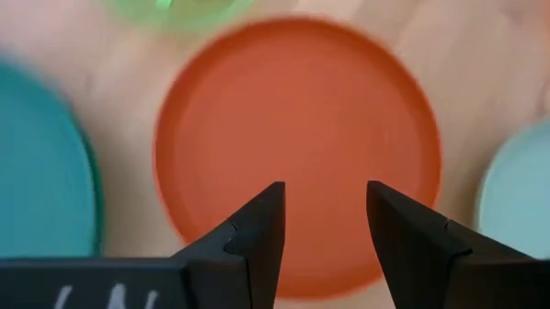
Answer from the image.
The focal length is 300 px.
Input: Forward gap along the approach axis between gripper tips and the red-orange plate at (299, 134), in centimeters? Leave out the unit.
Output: 12.7
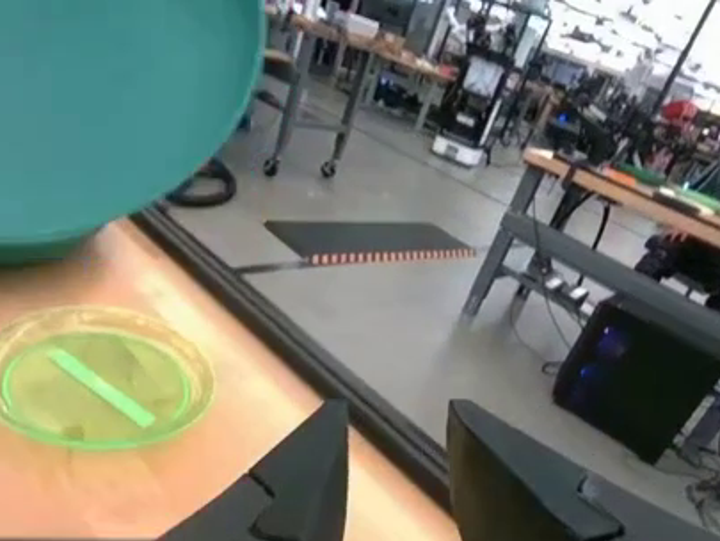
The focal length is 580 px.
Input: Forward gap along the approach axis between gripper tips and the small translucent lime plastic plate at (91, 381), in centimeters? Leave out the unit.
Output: 26.5
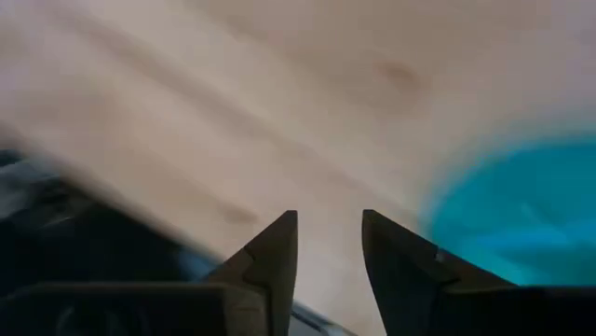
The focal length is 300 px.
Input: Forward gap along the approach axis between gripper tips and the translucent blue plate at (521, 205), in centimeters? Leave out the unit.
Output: 7.1
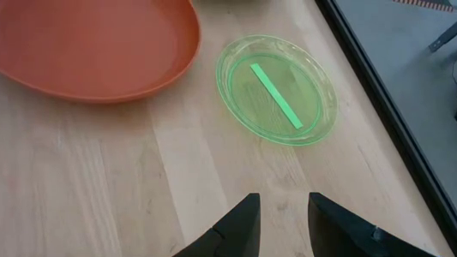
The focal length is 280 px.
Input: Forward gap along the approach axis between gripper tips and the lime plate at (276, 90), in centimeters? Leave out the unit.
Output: 25.1
